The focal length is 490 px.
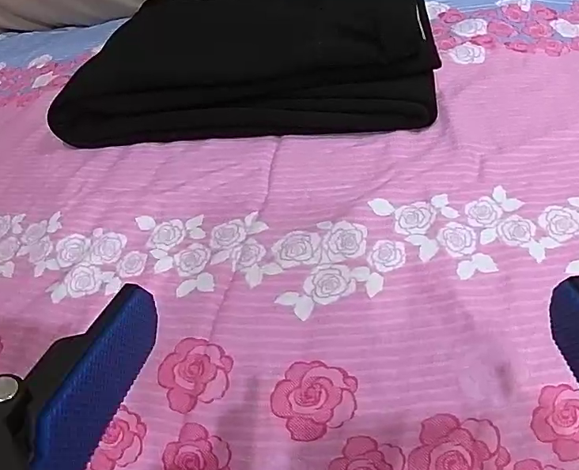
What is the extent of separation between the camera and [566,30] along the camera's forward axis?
0.382 metres

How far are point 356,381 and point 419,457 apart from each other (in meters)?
0.044

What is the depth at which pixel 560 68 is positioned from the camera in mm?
343

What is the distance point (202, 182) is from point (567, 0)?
424mm

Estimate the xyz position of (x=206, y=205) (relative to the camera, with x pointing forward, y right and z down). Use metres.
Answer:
(0.298, -0.051, -0.017)

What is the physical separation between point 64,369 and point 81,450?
1.6cm

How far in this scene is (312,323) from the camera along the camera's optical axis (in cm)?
22.6

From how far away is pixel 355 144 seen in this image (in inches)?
12.53

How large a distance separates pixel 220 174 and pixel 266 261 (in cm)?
8.7

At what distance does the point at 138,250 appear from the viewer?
280mm

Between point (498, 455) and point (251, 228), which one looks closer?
point (498, 455)

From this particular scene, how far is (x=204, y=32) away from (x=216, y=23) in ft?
0.072

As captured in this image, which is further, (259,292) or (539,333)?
(259,292)

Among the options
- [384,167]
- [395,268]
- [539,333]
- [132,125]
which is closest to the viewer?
[539,333]

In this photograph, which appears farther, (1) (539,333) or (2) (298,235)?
(2) (298,235)

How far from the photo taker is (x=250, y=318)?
0.762 feet

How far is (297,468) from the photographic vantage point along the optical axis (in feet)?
0.582

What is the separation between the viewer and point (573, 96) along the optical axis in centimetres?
31.1

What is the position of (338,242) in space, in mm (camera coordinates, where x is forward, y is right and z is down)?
(258, 26, 4)

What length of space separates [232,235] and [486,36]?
0.304 metres

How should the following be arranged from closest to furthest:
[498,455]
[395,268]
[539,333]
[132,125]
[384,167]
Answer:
[498,455], [539,333], [395,268], [384,167], [132,125]

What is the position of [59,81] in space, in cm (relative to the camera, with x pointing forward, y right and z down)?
(48.2, -26.1, -15.7)

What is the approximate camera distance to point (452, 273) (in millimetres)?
229
